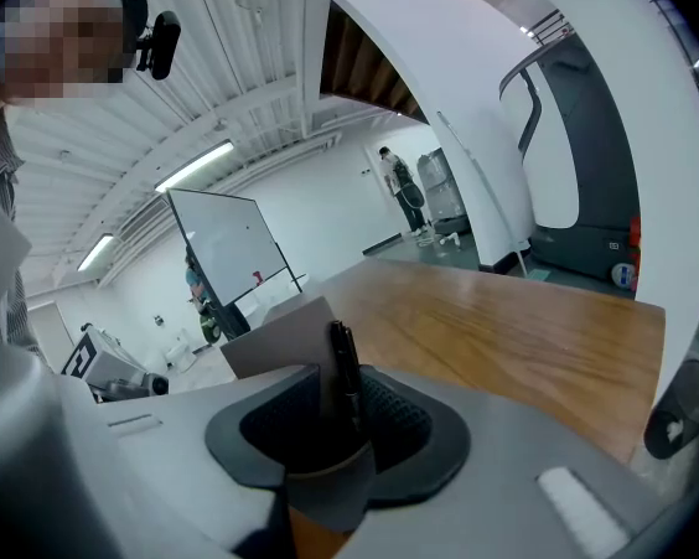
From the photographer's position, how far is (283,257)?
2158mm

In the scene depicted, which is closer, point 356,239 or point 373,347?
point 373,347

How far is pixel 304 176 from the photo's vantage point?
312.7cm

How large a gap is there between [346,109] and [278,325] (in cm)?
356.3

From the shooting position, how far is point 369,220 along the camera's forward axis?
3513mm

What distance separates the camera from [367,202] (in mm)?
3441

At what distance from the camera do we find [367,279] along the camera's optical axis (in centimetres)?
68.4

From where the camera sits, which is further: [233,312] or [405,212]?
[405,212]

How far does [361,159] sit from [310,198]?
1293 millimetres

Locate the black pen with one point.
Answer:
[342, 363]

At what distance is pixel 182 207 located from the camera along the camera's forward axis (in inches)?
36.49

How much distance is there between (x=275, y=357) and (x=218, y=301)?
1.20m

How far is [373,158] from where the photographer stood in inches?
129.84

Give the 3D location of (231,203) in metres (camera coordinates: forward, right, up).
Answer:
(1.477, -1.099, 0.700)

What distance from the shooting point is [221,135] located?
182.5 cm

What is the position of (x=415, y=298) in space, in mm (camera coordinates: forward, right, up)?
(403, 146, -42)

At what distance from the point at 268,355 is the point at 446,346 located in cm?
22.8

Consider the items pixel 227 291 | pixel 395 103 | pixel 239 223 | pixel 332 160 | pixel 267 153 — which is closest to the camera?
pixel 227 291
